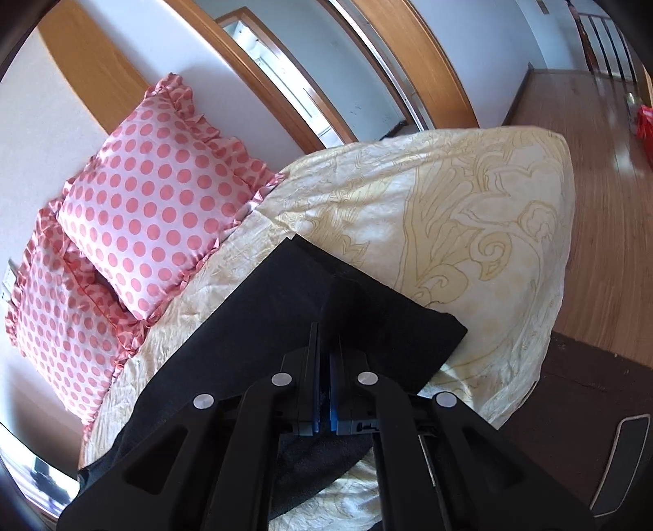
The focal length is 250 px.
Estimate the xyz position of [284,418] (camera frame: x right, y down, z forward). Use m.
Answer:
(-0.012, 0.045, 0.063)

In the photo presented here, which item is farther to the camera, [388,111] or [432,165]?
[388,111]

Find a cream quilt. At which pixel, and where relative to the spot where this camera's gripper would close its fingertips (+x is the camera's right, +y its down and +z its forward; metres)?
(469,213), offset (0.085, -0.068, 0.001)

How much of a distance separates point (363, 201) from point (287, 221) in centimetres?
10.3

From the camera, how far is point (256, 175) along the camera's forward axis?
488mm

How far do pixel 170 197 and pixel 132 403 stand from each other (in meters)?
0.354

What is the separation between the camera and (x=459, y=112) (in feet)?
3.440

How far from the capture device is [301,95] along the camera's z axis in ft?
6.278

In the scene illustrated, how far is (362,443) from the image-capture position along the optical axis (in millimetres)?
86

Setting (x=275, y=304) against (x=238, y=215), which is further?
(x=238, y=215)

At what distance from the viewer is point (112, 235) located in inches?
13.74

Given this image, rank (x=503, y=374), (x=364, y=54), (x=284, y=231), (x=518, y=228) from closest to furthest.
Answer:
(x=503, y=374) < (x=518, y=228) < (x=284, y=231) < (x=364, y=54)

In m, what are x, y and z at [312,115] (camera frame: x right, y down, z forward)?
(-0.126, -1.431, 2.092)

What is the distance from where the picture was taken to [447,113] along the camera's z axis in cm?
109.6

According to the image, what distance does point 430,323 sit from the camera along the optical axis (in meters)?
0.102

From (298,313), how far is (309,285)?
0.071 ft

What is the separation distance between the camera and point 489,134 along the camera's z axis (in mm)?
158

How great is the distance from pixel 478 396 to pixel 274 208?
331 millimetres
